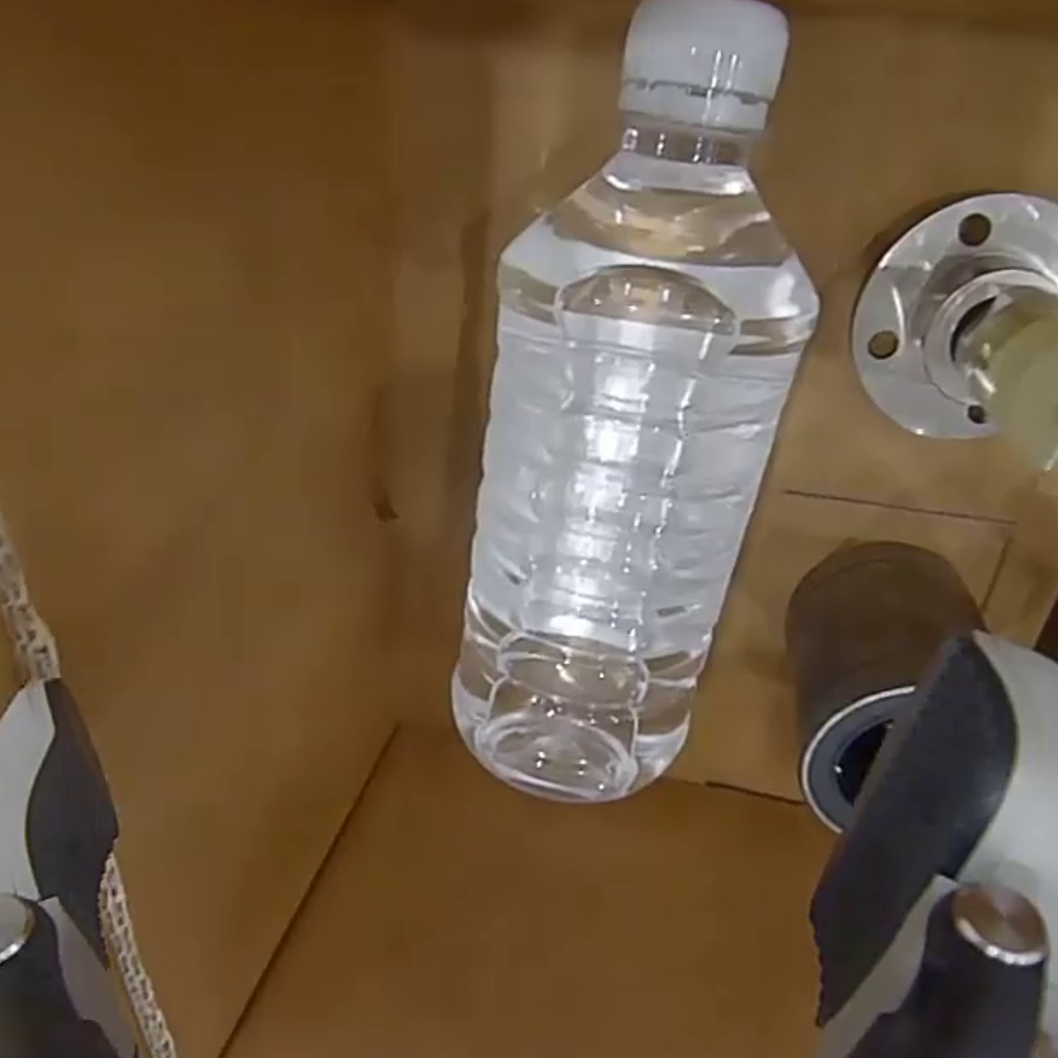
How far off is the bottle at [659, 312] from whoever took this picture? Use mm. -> 176 millimeters
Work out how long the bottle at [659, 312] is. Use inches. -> 7.7 inches
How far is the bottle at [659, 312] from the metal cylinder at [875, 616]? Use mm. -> 99 millimeters
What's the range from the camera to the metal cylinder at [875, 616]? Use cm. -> 21.5 centimeters
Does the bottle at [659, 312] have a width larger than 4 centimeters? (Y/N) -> Y
